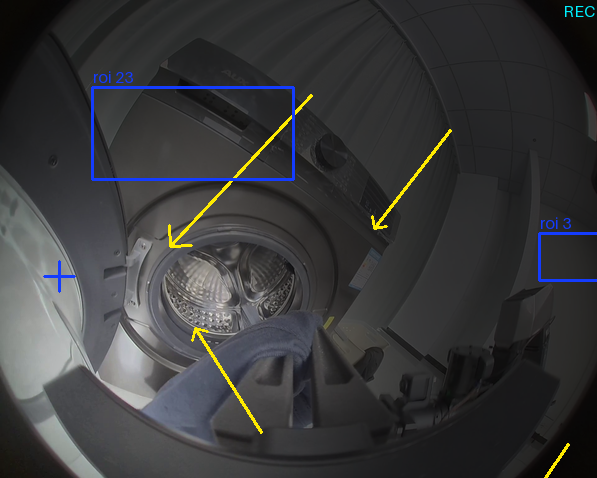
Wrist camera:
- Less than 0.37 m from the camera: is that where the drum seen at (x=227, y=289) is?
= No
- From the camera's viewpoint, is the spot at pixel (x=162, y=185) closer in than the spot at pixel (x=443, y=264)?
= Yes
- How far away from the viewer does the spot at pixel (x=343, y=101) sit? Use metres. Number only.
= 0.756
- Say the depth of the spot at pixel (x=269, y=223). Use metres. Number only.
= 0.267
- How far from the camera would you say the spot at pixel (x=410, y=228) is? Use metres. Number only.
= 1.420
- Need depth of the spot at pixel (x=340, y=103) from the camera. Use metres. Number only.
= 0.754
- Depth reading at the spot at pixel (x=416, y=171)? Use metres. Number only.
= 1.221
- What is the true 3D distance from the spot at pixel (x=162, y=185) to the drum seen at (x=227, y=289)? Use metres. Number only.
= 0.487
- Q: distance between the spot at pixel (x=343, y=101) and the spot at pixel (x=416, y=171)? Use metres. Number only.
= 0.971
